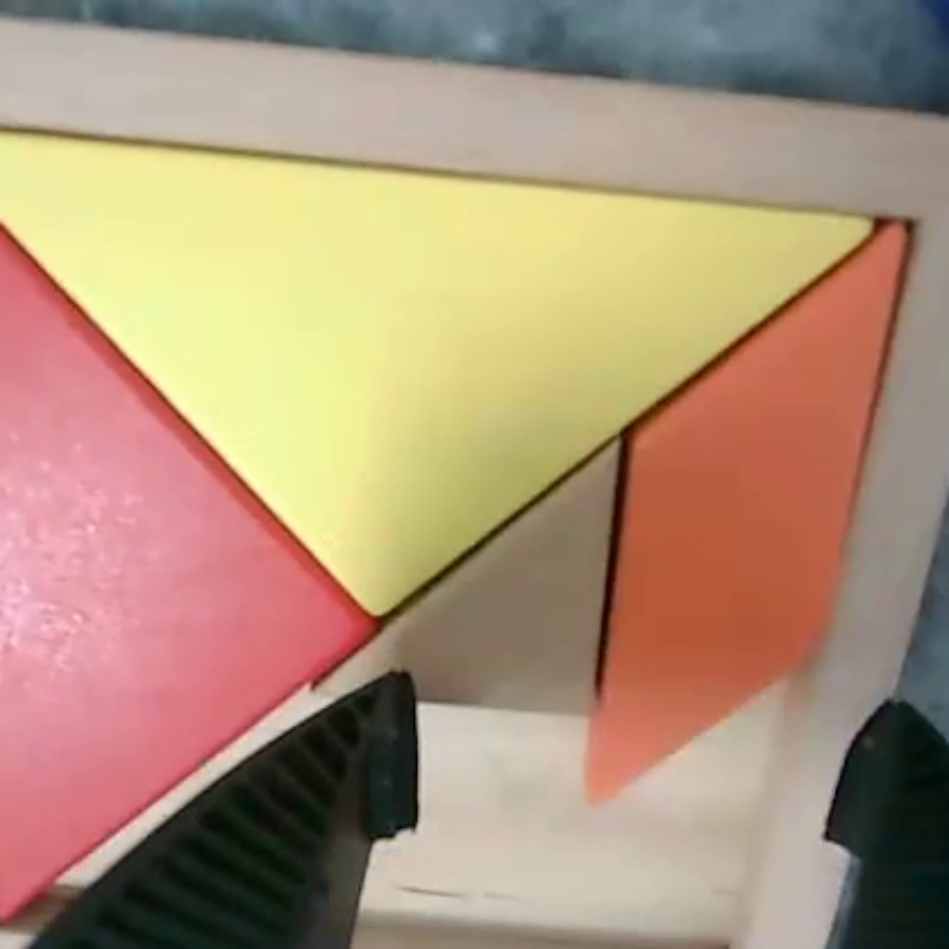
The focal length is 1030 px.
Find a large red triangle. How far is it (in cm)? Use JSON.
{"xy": [91, 568], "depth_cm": 12.7}
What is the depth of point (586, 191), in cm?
11.0
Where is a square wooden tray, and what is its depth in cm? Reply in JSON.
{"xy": [432, 105], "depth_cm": 10.8}
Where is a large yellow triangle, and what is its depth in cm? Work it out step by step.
Position in the image: (384, 343)
Edges: (354, 598), (397, 171)
Span in the image = √((397 − 354)² + (598 − 171)²) = 429 px
Actual span ≈ 5.0 cm
Depth = focal length × actual span ÷ span in the image = 1030 × 5.0 ÷ 429 = 12.0 cm
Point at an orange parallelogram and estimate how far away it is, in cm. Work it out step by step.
Position in the image: (736, 502)
Edges: (619, 487), (848, 534)
Span in the image = √((848 − 619)² + (534 − 487)²) = 234 px
Actual span ≈ 2.8 cm
Depth = focal length × actual span ÷ span in the image = 1030 × 2.8 ÷ 234 = 12.3 cm
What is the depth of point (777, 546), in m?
0.12
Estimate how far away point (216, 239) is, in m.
0.11
